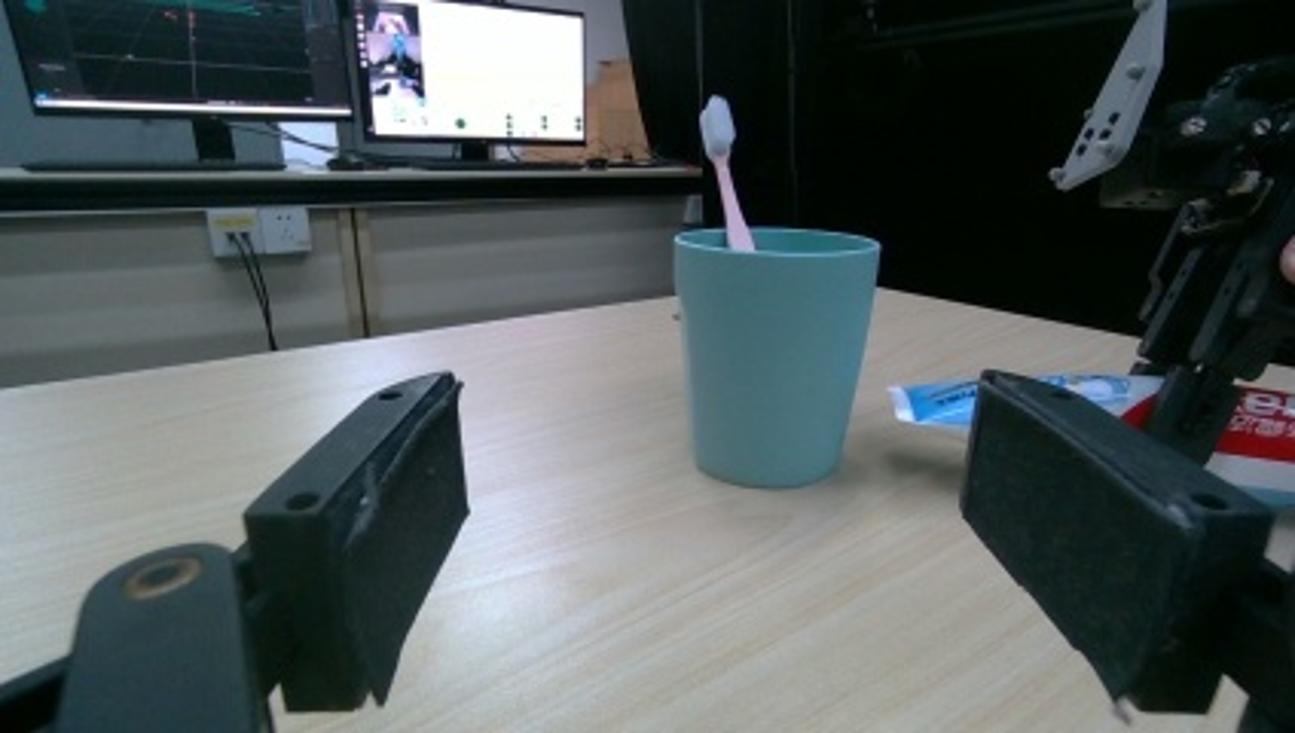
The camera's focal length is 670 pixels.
Operator: The teal plastic mug at column 774, row 300: how wide? Report lengths in centimeters. Roughly is fine.
Robot: 7 cm
Operator: which one is more distant the teal plastic mug at column 774, row 300 or the toothbrush at column 716, row 117
Robot: the toothbrush
